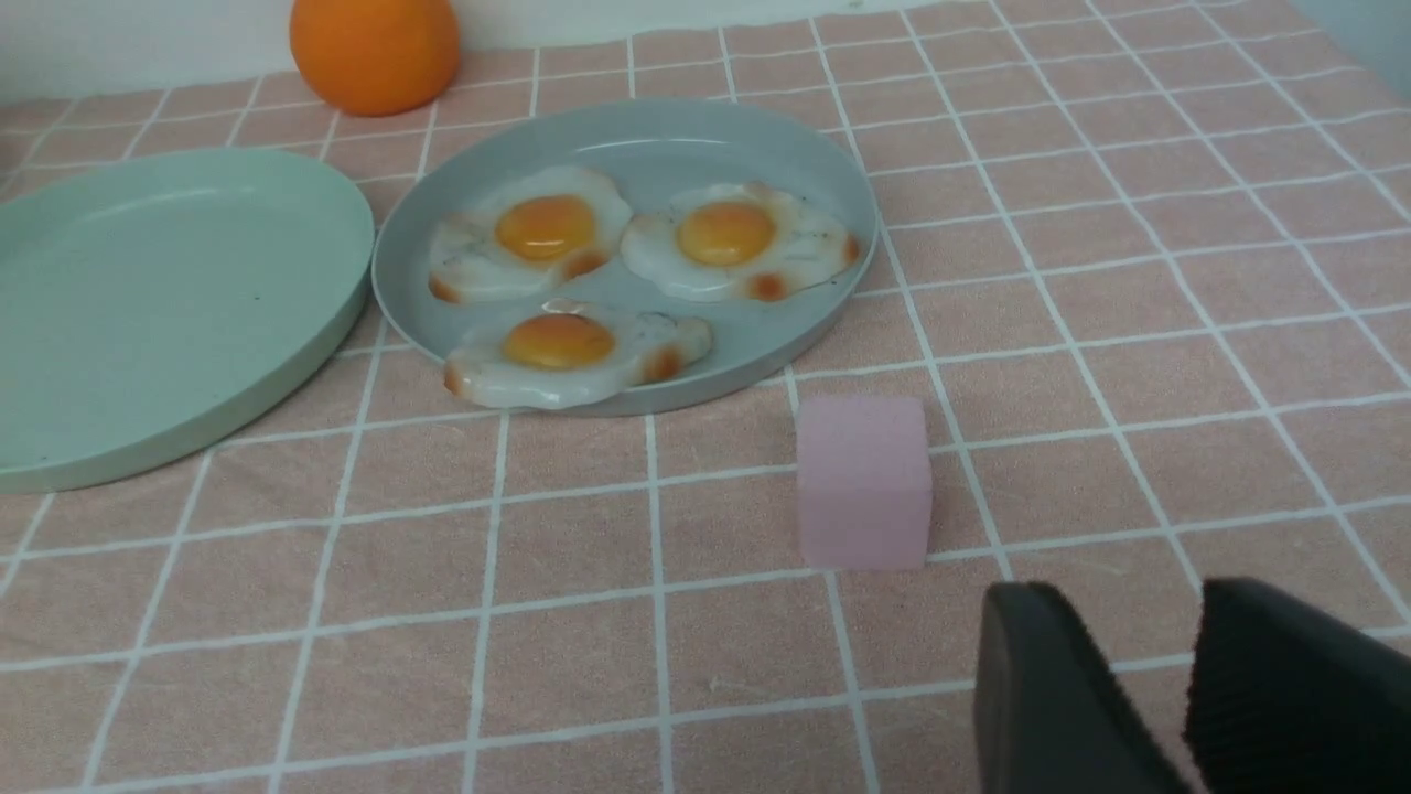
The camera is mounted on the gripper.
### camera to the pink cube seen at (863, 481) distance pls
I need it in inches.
Estimated at 9.8 inches.

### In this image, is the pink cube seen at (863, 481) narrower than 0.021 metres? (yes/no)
no

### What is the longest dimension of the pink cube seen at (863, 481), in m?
Estimated 0.047 metres.

